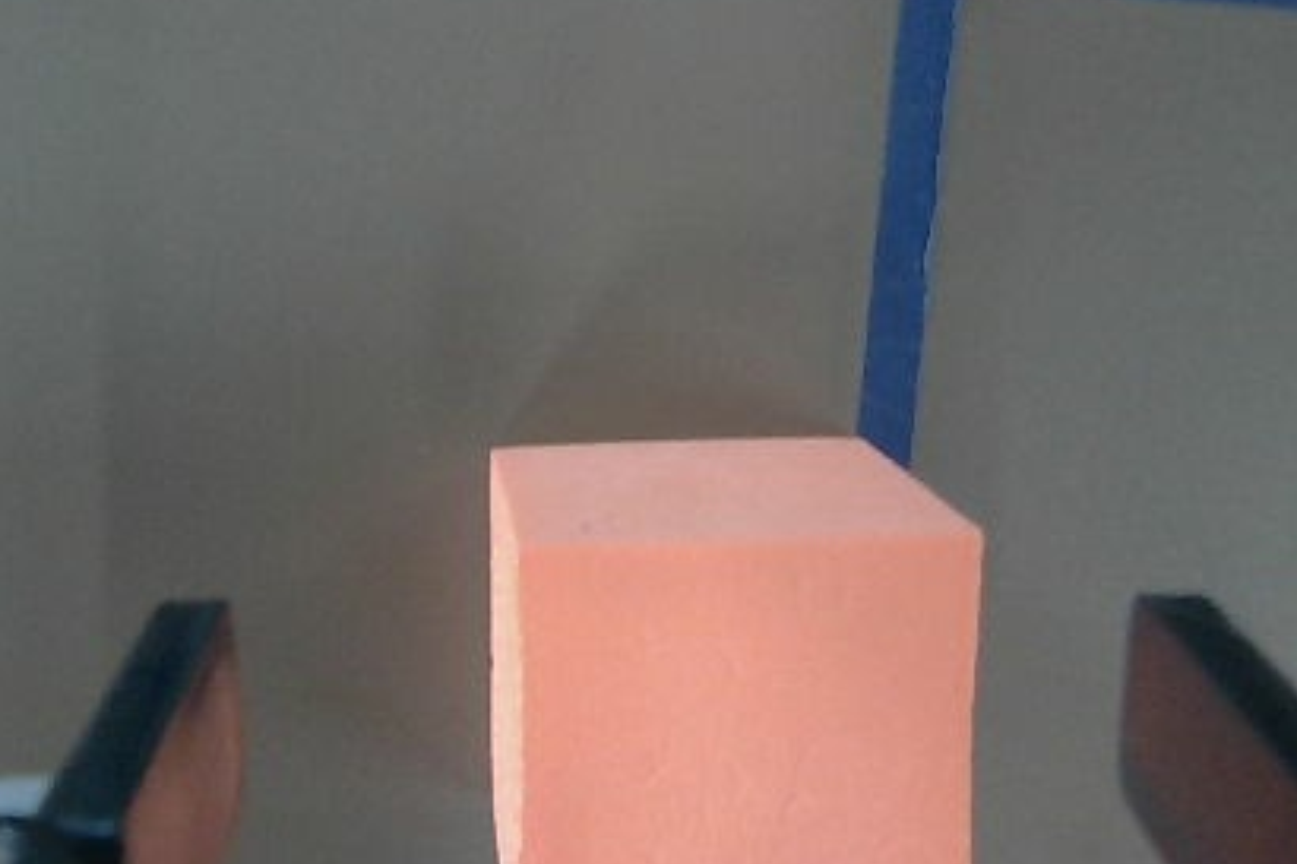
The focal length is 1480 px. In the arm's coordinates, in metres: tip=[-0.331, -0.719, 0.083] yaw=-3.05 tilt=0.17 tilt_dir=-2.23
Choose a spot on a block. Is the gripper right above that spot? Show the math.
Block: at (738, 621)
Spot straight below the gripper: (645, 572)
Offset right in the picture: about 0.011 m
Offset up in the picture: about -0.007 m
Picture right, in the arm's axes = (cos(yaw), sin(yaw)) = (cos(-3.05), sin(-3.05)) = (-0.996, -0.091)
Picture up, in the arm's axes = (-sin(yaw), cos(yaw)) = (0.091, -0.996)
Move = offset right * picture right + offset up * picture up = 0.011 * (-0.996, -0.091) + (-0.007) * (0.091, -0.996) = (-0.012, 0.006) m
New position = tip + move = (-0.331, -0.719) + (-0.012, 0.006) = (-0.343, -0.713) m
Length of the move = sqrt((-0.012)^2 + 0.006^2) = 0.013 m
Lined up (within 0.02 m)? 0.013 < 0.02, so yes
